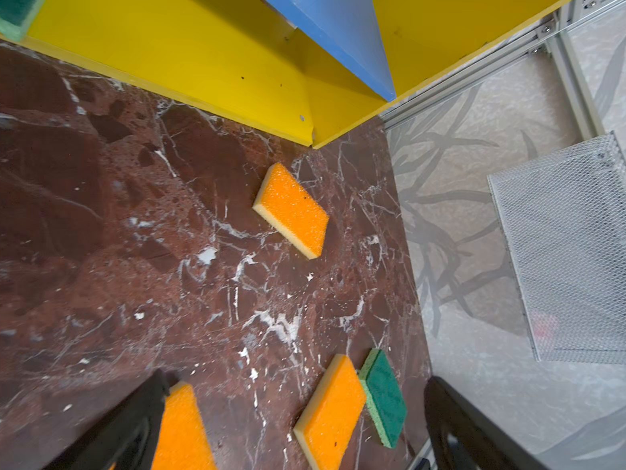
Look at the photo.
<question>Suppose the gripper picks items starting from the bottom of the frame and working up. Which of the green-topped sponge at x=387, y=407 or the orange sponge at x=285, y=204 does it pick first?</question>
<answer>The green-topped sponge.</answer>
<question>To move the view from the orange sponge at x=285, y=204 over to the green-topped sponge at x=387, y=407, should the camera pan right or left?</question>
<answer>Right.</answer>
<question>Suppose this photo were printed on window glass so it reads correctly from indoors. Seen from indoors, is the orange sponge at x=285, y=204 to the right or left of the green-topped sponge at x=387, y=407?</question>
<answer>Left.</answer>
